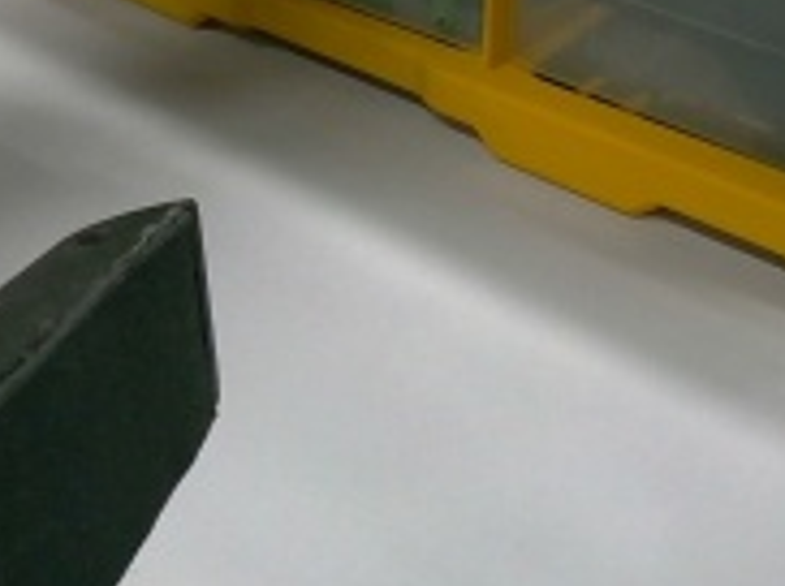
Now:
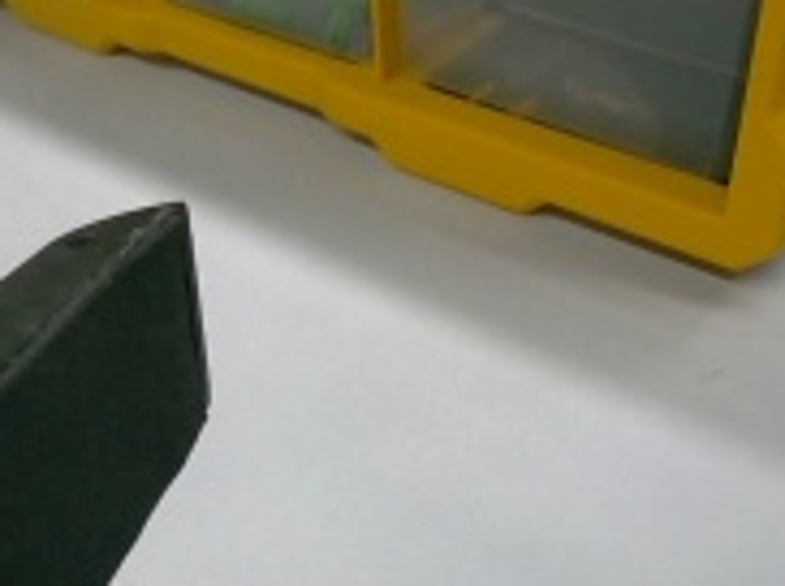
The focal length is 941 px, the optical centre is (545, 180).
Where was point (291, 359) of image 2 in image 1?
[398, 361]
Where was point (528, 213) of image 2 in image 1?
[640, 215]
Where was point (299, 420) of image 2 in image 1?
[410, 427]
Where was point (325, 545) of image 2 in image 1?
[443, 567]
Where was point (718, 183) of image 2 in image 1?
out of view
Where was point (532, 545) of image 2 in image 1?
[663, 580]
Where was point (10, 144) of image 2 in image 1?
[102, 116]
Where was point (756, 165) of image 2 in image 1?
out of view
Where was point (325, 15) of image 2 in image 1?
out of view
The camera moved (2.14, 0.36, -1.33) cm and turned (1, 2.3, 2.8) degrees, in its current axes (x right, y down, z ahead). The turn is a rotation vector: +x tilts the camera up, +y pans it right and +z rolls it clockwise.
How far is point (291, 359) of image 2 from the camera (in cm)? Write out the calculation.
In image 1: (398, 361)
Lens distortion: small
With the camera's turn undone = (398, 361) rotated by (-1, -2.3, -2.8) degrees = (368, 387)
Shift in x = 368 - 291 = 77 px
Pixels from centre = 368 - 545 = -177 px
Depth = (focal length * move right - pixels from centre * move ahead) / shift = (941 * 2.14 - (-177) * (-1.33)) / 77 = (2013.74 - 235.41) / 77 = 1778.33 / 77 = 23.1 cm
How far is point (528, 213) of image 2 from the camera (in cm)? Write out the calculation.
In image 1: (640, 215)
Lens distortion: small
With the camera's turn undone = (640, 215) rotated by (-1, -2.3, -2.8) degrees = (604, 228)
Shift in x = 604 - 528 = 76 px
Pixels from centre = 604 - 545 = 59 px
Depth = (focal length * move right - pixels from centre * move ahead) / shift = (941 * 2.14 - 59 * (-1.33)) / 76 = (2013.74 - (-78.47)) / 76 = 2092.21 / 76 = 27.5 cm
